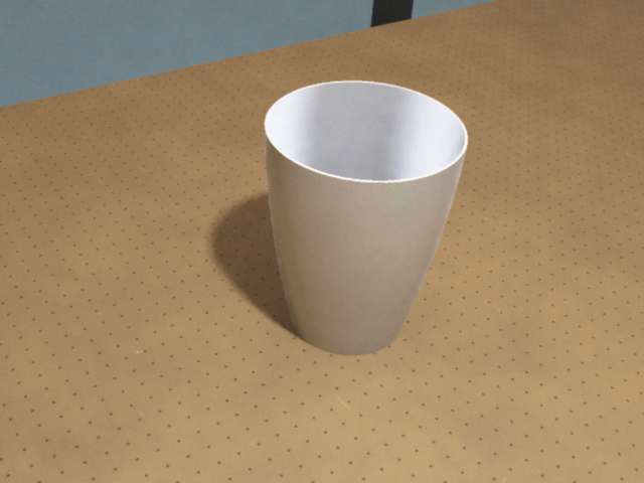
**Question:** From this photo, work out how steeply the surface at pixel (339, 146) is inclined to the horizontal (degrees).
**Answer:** 84°

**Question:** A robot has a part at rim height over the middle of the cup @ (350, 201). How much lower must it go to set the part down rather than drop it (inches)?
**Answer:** 4.8 inches

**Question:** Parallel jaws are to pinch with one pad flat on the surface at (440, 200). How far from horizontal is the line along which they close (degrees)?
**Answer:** 4°

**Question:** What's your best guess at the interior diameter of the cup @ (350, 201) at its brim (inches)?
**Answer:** 3.8 inches

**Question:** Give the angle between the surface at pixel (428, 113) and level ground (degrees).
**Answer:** 88°

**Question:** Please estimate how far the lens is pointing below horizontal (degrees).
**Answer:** 37°

